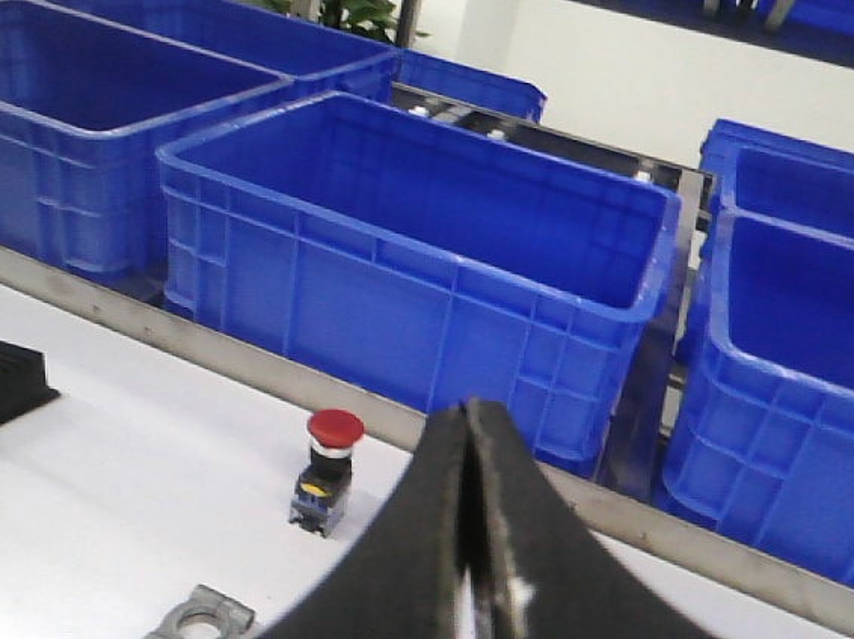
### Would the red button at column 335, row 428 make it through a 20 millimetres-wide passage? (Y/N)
N.

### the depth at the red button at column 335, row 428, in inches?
Approximately 19.5 inches.

